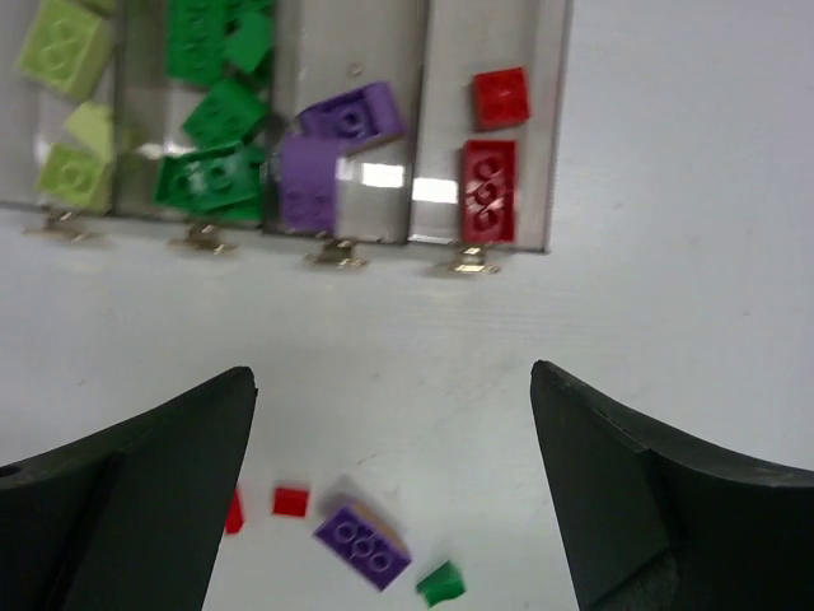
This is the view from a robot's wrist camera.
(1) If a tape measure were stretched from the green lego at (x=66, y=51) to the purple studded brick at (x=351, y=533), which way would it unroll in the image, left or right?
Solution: Right
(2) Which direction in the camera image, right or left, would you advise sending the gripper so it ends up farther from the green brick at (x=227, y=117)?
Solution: Right
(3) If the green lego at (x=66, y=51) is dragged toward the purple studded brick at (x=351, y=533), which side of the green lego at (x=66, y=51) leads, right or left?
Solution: Right
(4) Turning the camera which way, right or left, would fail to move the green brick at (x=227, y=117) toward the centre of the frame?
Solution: Right
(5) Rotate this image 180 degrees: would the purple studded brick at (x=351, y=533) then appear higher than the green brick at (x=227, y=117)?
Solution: Yes
